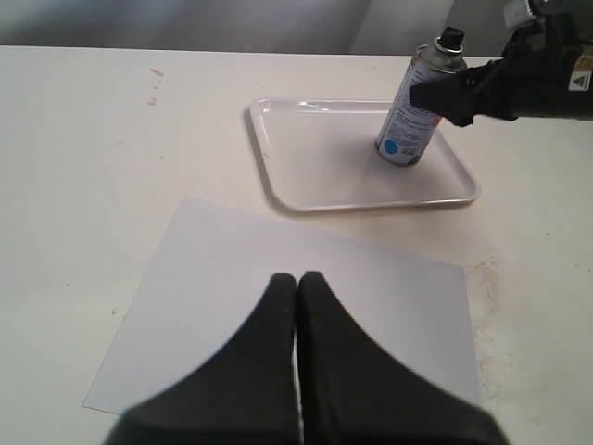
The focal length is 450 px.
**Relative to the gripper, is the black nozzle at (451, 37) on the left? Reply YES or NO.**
NO

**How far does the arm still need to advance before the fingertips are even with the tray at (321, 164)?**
0.423m ahead.

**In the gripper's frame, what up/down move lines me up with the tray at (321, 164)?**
The up/down offset of the tray at (321, 164) from the tool axis, in the end effector's frame, is 0.077m down.

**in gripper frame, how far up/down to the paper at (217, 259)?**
The up/down move of the end effector in its own frame that lines it up with the paper at (217, 259) is 0.126m down.

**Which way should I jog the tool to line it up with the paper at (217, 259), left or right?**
Confirmed: left.

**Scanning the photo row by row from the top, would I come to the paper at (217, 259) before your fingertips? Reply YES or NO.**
YES.

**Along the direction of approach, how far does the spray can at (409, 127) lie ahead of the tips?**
0.427m along the approach axis.

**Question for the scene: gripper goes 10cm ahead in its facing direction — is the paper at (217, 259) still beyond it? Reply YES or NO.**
YES

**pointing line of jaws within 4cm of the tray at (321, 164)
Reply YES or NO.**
NO

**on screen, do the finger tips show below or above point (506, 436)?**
The finger tips appear above point (506, 436) in the 2D image.

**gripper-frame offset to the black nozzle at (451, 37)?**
It's 0.162m to the right, 0.064m up and 0.407m forward in the gripper's frame.

